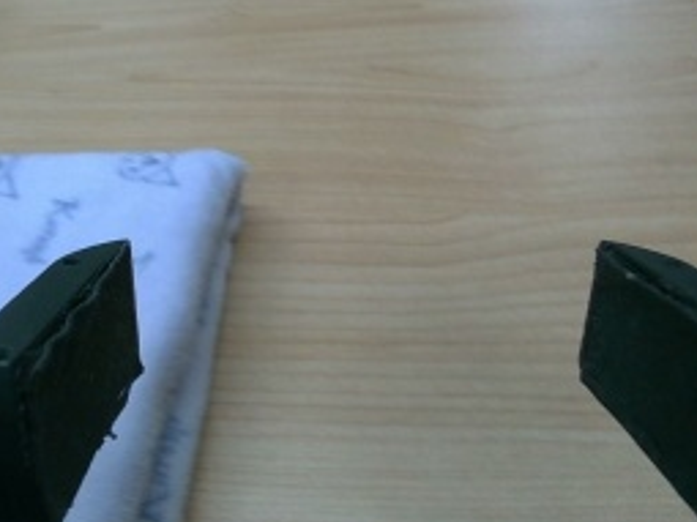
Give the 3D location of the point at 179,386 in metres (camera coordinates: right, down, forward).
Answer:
(-0.042, 0.031, 0.144)

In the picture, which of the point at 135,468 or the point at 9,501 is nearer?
the point at 9,501

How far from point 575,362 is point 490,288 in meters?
0.032

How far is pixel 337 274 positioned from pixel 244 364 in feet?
0.136

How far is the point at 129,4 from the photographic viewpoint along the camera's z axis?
325 millimetres

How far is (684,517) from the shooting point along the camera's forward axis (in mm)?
140

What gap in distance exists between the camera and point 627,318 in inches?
3.44

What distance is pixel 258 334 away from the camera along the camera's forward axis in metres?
0.176

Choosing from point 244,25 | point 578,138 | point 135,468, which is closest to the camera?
point 135,468

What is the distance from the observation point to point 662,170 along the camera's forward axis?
0.697 ft

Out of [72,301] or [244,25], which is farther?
[244,25]

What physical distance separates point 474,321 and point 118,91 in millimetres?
195

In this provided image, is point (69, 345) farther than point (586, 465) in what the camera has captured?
No

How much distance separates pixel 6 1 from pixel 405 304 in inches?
12.81

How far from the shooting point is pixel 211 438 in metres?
0.156

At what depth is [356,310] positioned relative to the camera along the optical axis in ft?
0.593

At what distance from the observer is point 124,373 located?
91 mm

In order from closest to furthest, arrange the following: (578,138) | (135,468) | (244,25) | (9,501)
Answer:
(9,501) → (135,468) → (578,138) → (244,25)

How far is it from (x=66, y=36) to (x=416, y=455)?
286 mm

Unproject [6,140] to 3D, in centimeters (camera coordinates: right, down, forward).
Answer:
(-15.1, -5.3, 24.8)

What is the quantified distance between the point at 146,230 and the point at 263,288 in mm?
42

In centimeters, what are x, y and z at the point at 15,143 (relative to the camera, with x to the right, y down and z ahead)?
(-14.5, -5.1, 24.6)

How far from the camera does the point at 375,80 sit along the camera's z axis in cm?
25.9
